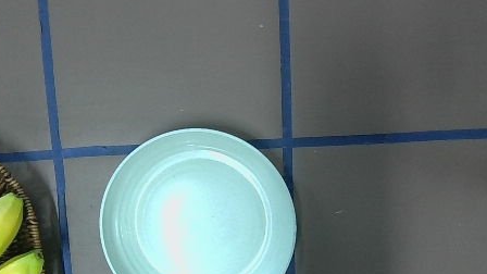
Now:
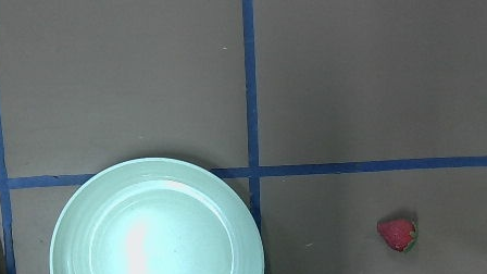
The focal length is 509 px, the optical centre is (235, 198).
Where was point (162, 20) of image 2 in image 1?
[202, 0]
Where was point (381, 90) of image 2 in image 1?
[409, 65]
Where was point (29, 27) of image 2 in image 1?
[81, 9]
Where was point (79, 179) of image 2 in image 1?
[126, 149]
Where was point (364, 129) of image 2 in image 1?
[393, 102]
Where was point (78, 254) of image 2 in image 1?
[125, 218]
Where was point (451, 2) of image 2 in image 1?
out of view
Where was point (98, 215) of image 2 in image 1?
[143, 182]
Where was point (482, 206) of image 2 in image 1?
out of view
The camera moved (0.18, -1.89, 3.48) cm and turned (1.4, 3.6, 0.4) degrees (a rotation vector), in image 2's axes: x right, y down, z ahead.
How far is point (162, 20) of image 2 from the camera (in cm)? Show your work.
Same point in image 1: (202, 0)
Lens distortion: small
With the camera's turn undone = (202, 0) rotated by (-1.4, -3.6, -0.4) degrees = (169, 13)
Disparity in x = 169 − 162 = 7 px, too small to triangulate
Depth by eye ≈ 46.7 cm
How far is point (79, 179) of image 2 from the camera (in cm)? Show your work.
Same point in image 1: (126, 149)
Lens distortion: small
With the camera's turn undone = (126, 149) rotated by (-1.4, -3.6, -0.4) degrees = (92, 162)
Disparity in y = 162 − 179 = -17 px
Pixels from centre = 162 − 198 = -36 px
Depth = (focal length × move down − pixels from centre × move ahead) ÷ disparity = (509 × (-1.89) − (-36) × 3.48) ÷ (-17) = (-962.01 − (-125.28)) ÷ (-17) = -836.73 ÷ (-17) = 49.2 cm
